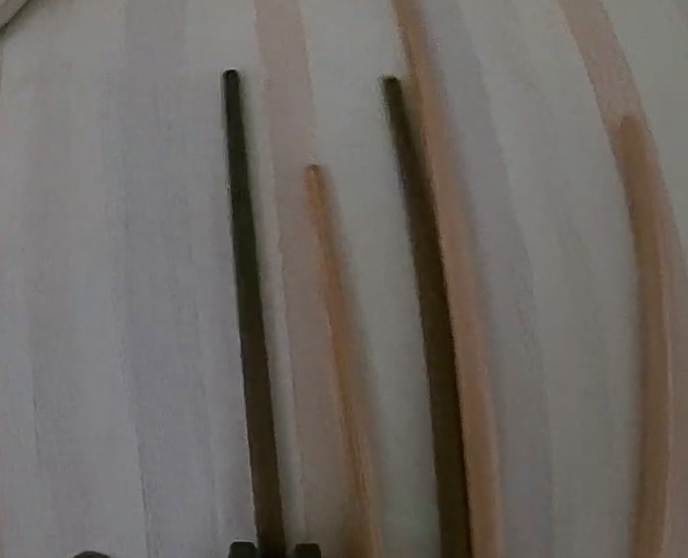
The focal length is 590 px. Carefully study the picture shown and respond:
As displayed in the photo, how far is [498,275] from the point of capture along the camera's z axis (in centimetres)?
13.8

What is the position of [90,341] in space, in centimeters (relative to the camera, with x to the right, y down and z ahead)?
(-6.6, 1.4, 14.1)

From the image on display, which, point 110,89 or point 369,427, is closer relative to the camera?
point 369,427

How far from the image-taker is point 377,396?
131 mm

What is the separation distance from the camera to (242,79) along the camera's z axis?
0.520ft

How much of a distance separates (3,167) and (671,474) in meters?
0.208

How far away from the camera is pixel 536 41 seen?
155mm

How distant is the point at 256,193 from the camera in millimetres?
148

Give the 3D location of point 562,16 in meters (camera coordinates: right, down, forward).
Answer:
(0.067, -0.083, 0.157)

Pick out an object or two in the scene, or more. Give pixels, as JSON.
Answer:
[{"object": "dark brown chopstick", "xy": [433, 336]}, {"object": "short wooden chopstick", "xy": [340, 355]}, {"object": "black chopstick", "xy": [250, 298]}]

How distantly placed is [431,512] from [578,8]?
0.501ft

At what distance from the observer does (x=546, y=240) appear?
140 mm

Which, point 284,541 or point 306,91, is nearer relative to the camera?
point 284,541

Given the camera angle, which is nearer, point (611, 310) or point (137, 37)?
point (611, 310)

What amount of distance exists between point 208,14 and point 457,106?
8.1 cm

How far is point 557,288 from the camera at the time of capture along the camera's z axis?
137 mm

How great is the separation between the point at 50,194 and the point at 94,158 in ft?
0.055

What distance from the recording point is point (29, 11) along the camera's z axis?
0.579 feet
